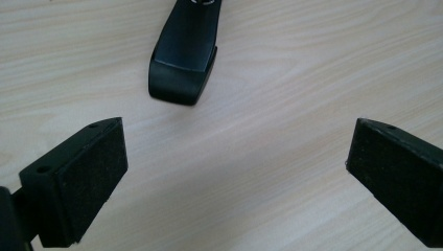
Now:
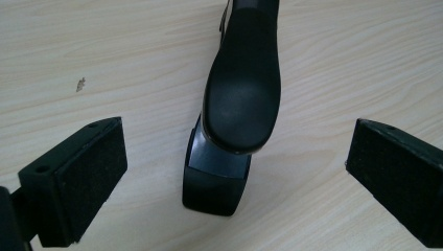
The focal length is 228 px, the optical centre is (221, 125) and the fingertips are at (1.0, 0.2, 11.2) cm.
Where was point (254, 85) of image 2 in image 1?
out of view
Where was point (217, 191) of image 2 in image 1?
[180, 82]
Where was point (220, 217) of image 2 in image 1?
[183, 106]
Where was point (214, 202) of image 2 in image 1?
[177, 92]
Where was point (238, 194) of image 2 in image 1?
[199, 85]
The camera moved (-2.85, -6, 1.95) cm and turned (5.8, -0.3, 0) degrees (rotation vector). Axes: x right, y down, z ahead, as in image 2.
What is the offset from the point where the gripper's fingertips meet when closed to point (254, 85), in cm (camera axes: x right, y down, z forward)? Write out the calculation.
In image 1: out of view, so can't triangulate
Depth by eye ≈ 12.1 cm
Right of the camera = (x - centre x) * depth / focal length = (254 - 221) * 12.1 / 228 = 1.8 cm
Down from the camera = (y - centre y) * depth / focal length = (85 - 125) * 12.1 / 228 = -2.1 cm
From the fingertips = (right, down, depth) - fingertips = (1.8, -2.1, 12.1) - (1.0, 0.2, 11.2) = (0.8, -2.3, 0.9) cm
Between the fingers? no
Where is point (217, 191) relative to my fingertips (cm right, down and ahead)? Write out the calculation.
In image 1: (180, 82)
Lens distortion: small
Corrected for the turn = (180, 82) rotated by (-5.8, 0.3, 0) degrees = (182, 106)
Shift in y = 106 - 191 = -85 px
Pixels from centre = 106 - 125 = -19 px
Depth = (focal length * move down - pixels from centre * move ahead) / shift = (228 * (-6) - (-19) * 1.95) / (-85) = (-1368 - (-37.05)) / (-85) = -1330.95 / (-85) = 15.7 cm
Right of the camera = (x - centre x) * depth / focal length = (217 - 221) * 15.7 / 228 = -0.3 cm
Down from the camera = (y - centre y) * depth / focal length = (191 - 125) * 15.7 / 228 = 4.5 cm
From the fingertips = (right, down, depth) - fingertips = (-0.3, 4.5, 15.7) - (1.0, 0.2, 11.2) = (-1.3, 4.3, 4.5) cm
Between the fingers? no
